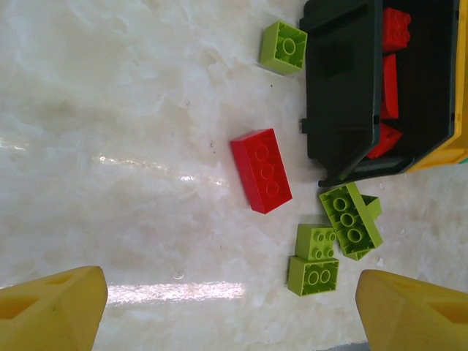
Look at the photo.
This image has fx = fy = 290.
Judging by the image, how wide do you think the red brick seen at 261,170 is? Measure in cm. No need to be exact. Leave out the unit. 4
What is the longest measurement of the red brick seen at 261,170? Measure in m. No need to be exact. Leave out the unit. 0.07
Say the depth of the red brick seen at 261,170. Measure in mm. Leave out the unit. 233
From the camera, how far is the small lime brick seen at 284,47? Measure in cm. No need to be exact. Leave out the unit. 24
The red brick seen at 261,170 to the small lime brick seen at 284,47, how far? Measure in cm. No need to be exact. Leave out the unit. 11
